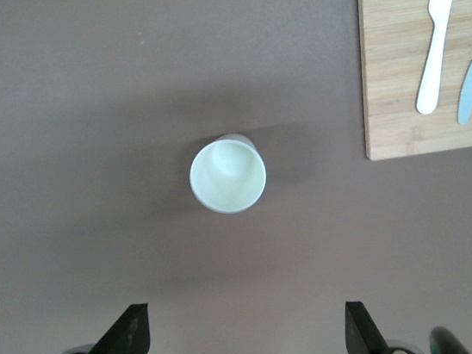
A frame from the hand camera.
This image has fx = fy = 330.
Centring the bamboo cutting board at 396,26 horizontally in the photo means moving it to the left.
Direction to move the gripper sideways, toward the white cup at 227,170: left.
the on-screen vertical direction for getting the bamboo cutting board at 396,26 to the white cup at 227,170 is down
